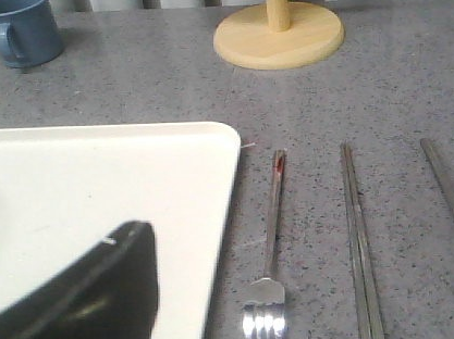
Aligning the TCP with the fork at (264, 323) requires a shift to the left.
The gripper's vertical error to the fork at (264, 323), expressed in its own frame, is 15.9 cm down.
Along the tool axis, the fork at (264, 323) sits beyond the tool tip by 15.5 cm.
